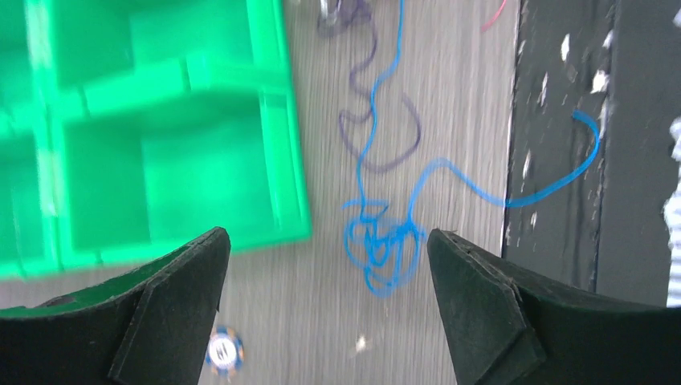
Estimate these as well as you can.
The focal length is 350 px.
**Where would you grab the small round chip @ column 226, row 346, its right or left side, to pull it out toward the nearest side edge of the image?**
left

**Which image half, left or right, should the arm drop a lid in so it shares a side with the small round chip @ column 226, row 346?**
left

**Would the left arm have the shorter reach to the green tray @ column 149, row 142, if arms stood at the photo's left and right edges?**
yes

